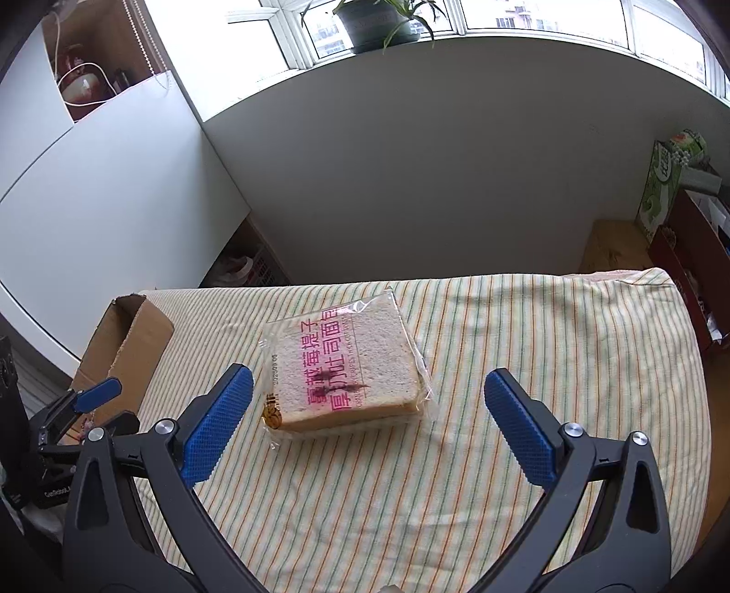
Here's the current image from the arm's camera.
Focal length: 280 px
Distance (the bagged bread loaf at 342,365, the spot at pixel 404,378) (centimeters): 4
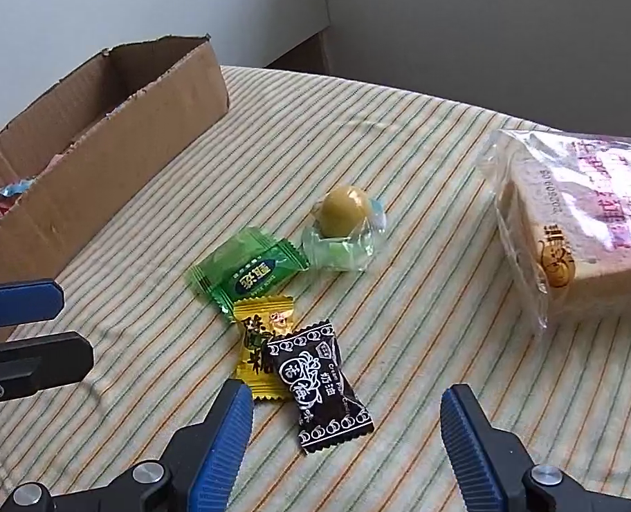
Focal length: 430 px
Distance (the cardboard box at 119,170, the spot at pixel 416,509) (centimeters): 25
